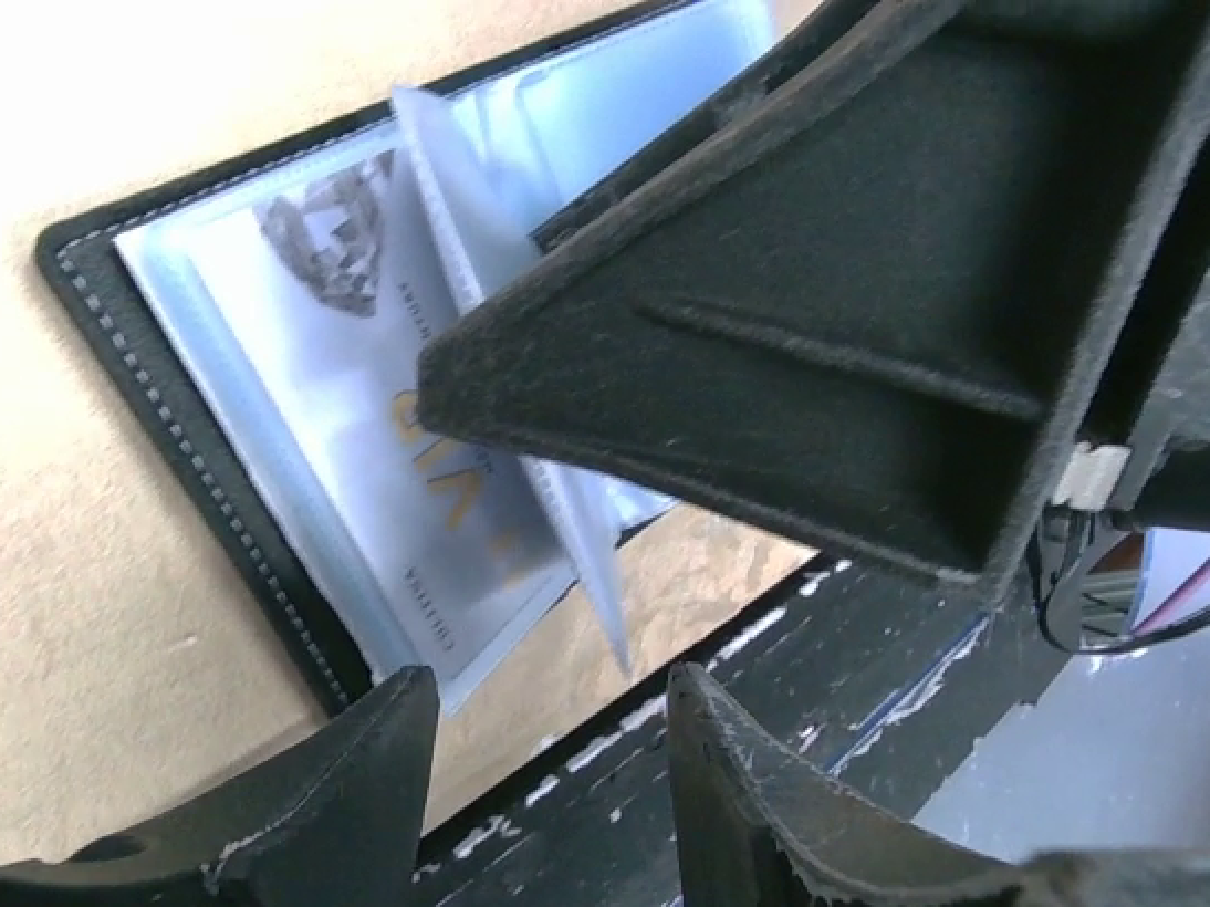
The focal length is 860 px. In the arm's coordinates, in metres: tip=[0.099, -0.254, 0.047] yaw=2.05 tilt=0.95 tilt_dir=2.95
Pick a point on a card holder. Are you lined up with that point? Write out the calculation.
Card holder: at (554, 111)
Where the gripper would land, going straight down: (460, 649)
Gap right in the image ~ 0.019 m
Gap up in the image ~ 0.103 m
Image right, in the arm's axes = (cos(yaw), sin(yaw)) = (cos(2.05), sin(2.05)) = (-0.461, 0.887)
Image up, in the arm's axes = (-sin(yaw), cos(yaw)) = (-0.887, -0.461)
Move = gap right * image right + gap up * image up = 0.019 * (-0.461, 0.887) + 0.103 * (-0.887, -0.461) = (-0.100, -0.031) m
Goal = tip + move = (0.099, -0.254) + (-0.100, -0.031) = (-0.001, -0.285) m
Distance to move = sqrt((-0.100)**2 + (-0.031)**2) = 0.105 m
Lined up (within 0.02 m)? 0.105 >= 0.02, so no
